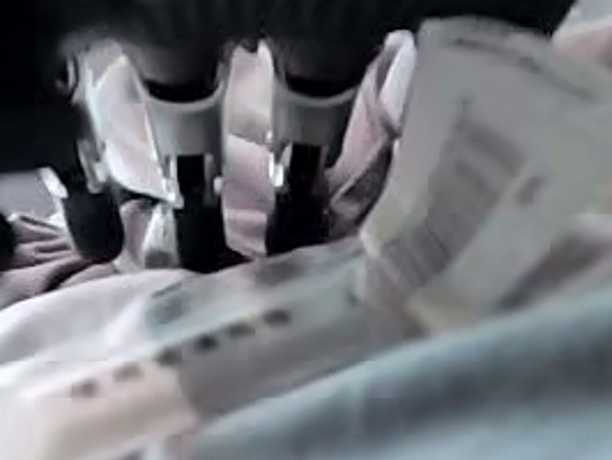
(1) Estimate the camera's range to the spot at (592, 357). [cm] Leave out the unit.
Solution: 10.6
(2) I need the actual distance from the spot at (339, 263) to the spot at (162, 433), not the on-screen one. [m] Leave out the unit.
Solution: 0.058
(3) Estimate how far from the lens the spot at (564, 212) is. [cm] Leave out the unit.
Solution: 13.1
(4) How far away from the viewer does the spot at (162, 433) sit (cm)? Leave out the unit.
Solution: 13.1
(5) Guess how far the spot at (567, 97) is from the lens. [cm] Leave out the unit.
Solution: 11.7
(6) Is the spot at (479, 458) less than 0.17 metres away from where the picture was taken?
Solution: Yes.
